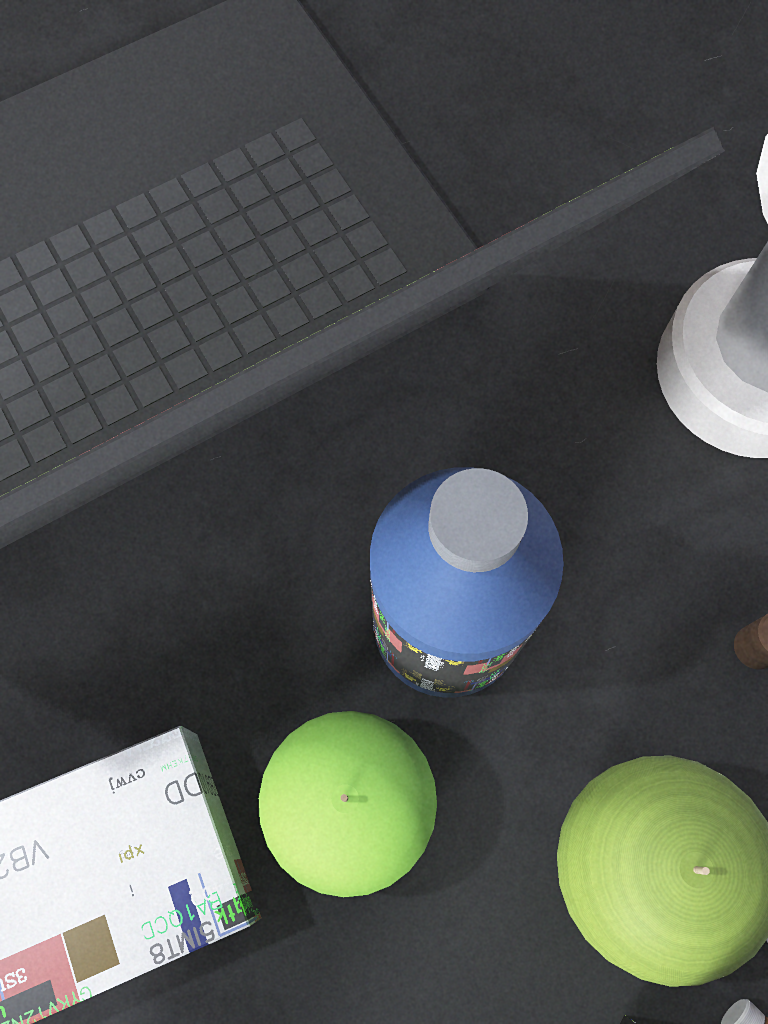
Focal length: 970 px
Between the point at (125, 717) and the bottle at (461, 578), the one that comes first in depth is the bottle at (461, 578).
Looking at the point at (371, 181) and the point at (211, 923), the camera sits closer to the point at (211, 923).
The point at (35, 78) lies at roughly 548 mm from the camera.
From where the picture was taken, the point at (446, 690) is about 415 mm away.
